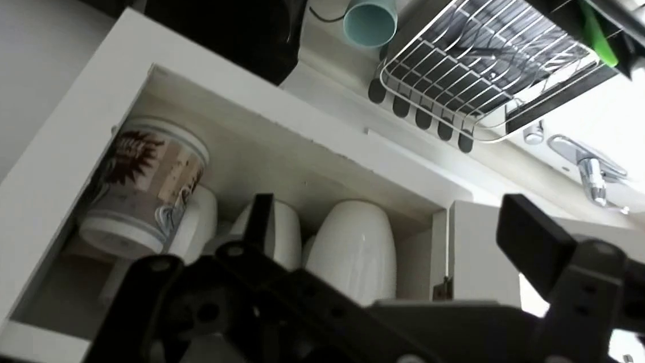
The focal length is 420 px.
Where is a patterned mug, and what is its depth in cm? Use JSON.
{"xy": [146, 180], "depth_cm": 37.1}
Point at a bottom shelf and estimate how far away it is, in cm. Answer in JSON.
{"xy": [266, 147], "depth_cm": 38.3}
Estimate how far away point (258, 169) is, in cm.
41.6
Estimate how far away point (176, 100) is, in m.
0.351
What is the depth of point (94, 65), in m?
0.318
